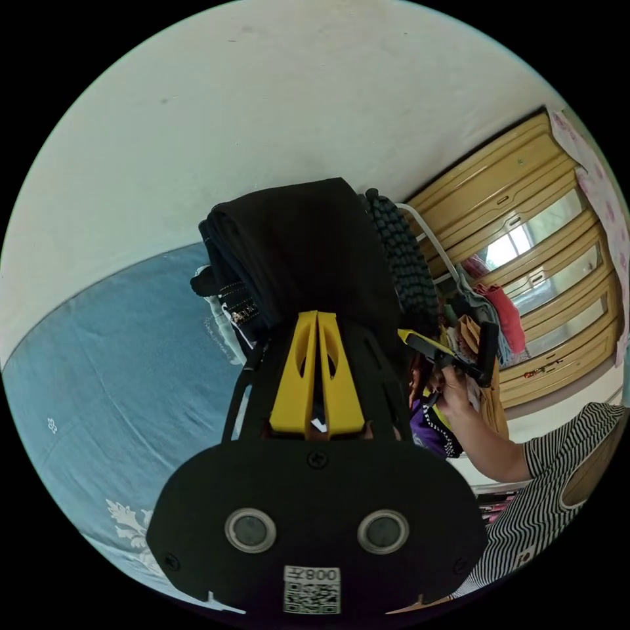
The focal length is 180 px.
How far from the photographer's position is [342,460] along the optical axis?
4.7 centimetres

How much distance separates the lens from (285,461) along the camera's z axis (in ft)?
0.153
